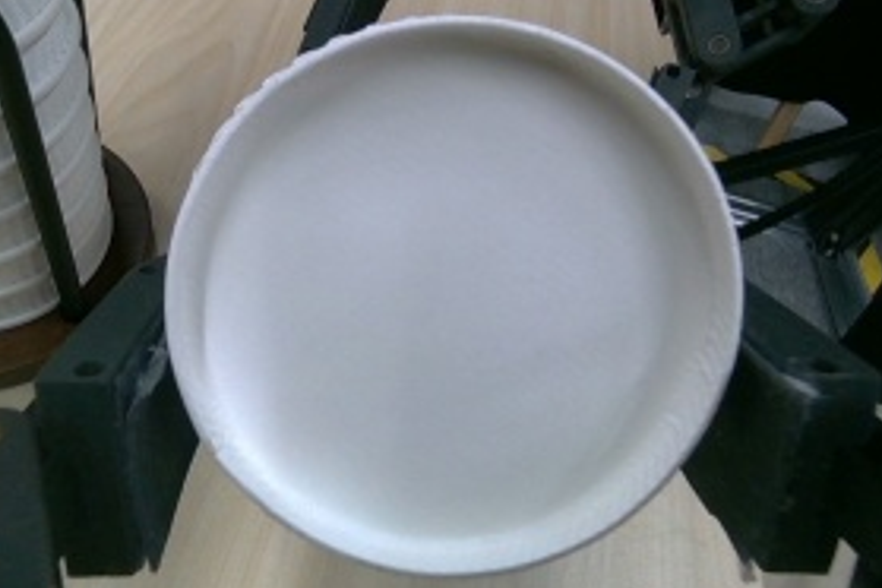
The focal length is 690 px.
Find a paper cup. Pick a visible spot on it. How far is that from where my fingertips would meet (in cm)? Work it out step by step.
Where the fingertips would meet: at (416, 295), depth ≈ 11.4 cm
Paper cup: at (453, 267), depth ≈ 7.4 cm
Forward = object depth − fingertip depth = 7.4 − 11.4 = -4.0 cm
Right of the fingertips ≈ 0.1 cm
Down from the fingertips ≈ -0.6 cm
Distance = √(forward² + right² + down²) = √((-4.0)² + 0.1² + (-0.6)²) = 4.0 cm
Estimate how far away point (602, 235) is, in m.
0.07
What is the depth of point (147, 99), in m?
0.29
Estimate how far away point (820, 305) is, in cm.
121.5
